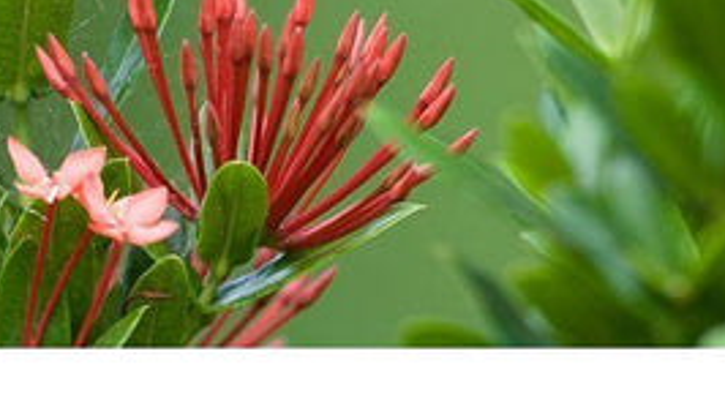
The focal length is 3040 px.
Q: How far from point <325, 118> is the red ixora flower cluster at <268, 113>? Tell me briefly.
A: ~10 mm
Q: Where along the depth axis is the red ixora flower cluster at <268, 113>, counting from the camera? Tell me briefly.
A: About 515 mm from the camera.
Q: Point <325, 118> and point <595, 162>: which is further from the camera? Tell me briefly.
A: Point <325, 118> is farther.
